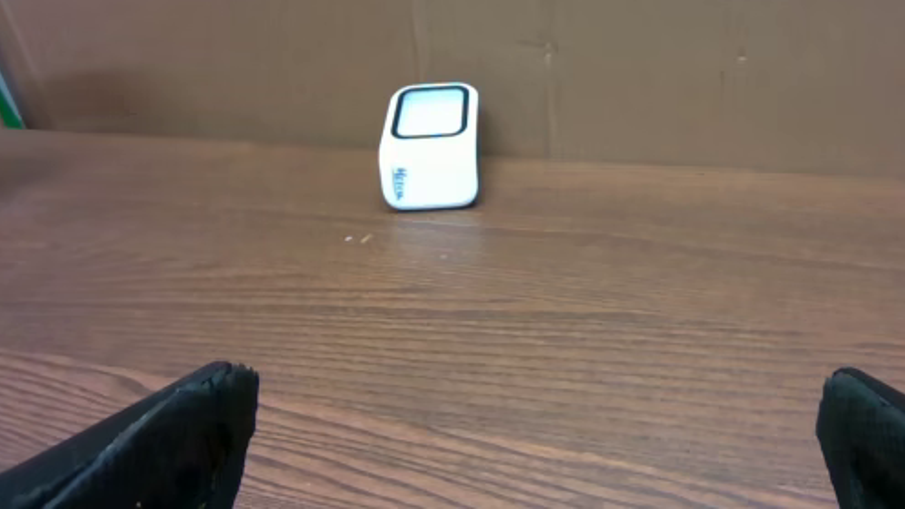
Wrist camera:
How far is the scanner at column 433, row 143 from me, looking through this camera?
About 544 millimetres.
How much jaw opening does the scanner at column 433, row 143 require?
About 92 millimetres.
